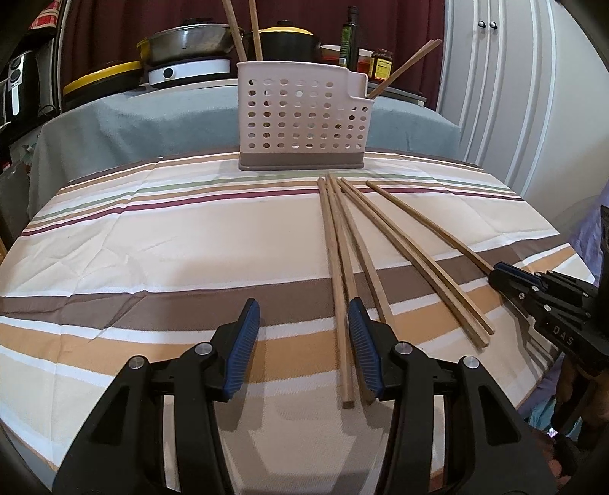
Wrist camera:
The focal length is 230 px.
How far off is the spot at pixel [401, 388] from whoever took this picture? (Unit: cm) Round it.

around 6 centimeters

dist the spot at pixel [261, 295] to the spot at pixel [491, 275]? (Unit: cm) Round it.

around 20 centimeters

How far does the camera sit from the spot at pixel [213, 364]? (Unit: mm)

around 72 millimeters

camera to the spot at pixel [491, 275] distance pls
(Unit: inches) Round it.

around 6 inches

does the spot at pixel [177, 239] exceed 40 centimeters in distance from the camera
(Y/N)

N

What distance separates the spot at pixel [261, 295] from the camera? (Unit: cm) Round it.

around 15 centimeters

